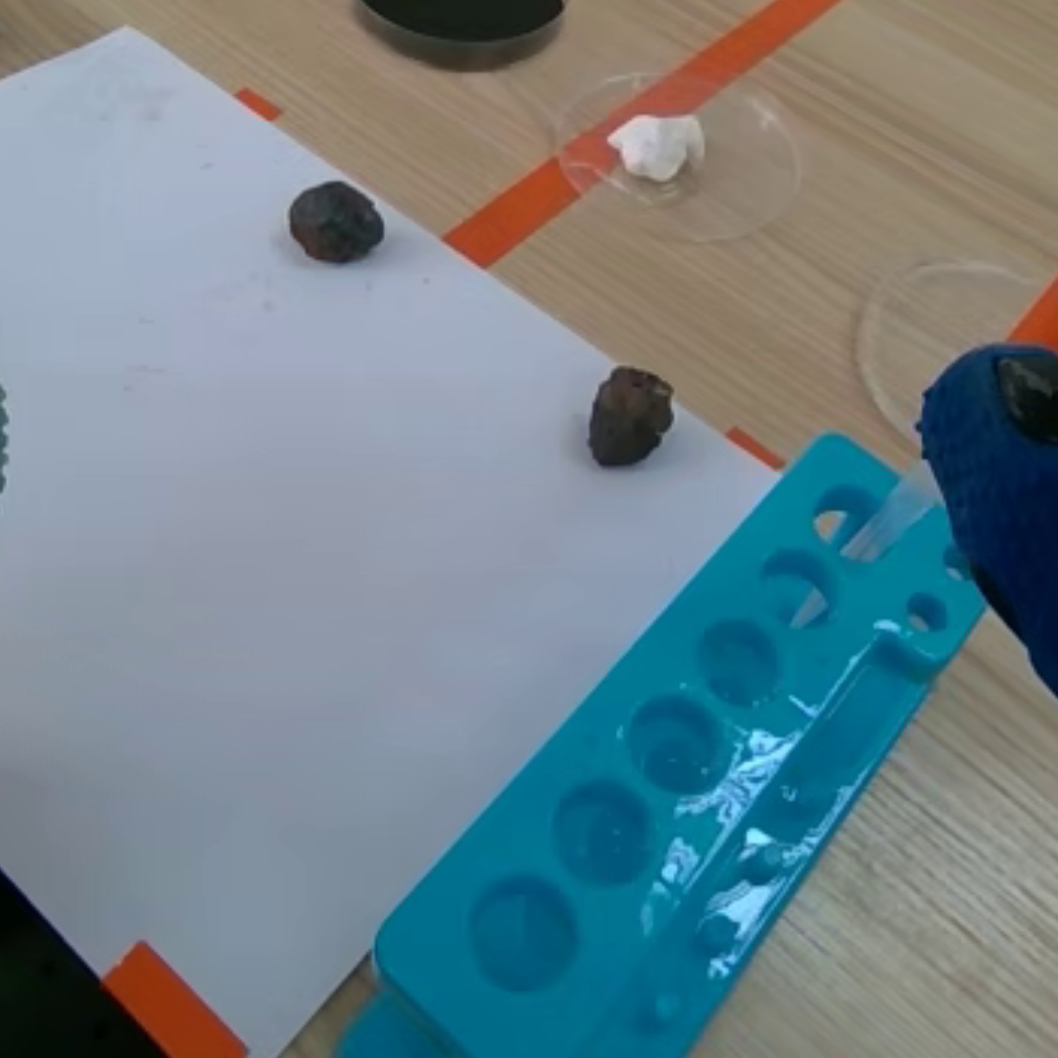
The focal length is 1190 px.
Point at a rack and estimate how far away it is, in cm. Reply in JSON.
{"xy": [681, 814], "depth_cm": 21.3}
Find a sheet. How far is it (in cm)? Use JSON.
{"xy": [164, 427], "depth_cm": 33.5}
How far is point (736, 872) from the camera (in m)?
0.213
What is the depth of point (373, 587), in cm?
31.2
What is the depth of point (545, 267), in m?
0.393
